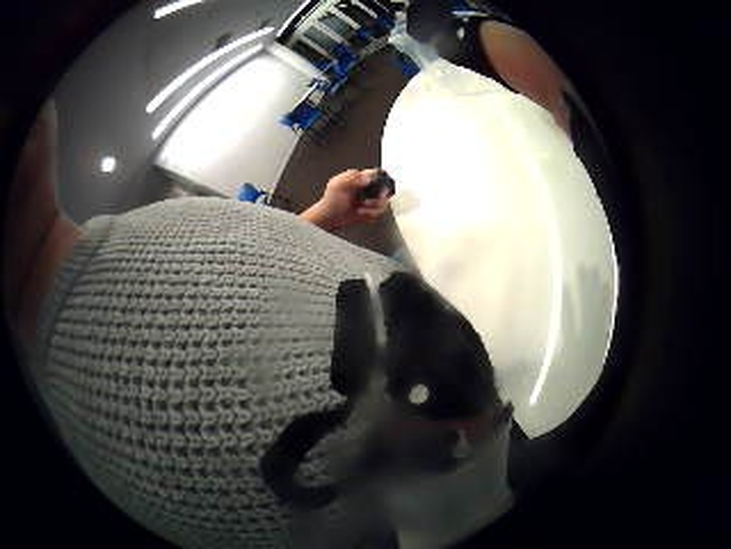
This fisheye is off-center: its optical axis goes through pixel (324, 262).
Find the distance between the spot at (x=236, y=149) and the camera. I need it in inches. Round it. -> 128 inches
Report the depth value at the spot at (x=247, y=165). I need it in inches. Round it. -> 136 inches
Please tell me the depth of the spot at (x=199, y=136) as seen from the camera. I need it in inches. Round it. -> 110 inches
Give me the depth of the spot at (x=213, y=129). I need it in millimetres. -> 2889 millimetres
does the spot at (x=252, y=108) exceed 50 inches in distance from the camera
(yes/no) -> Yes
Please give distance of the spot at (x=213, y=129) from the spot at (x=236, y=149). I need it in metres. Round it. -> 0.77 metres
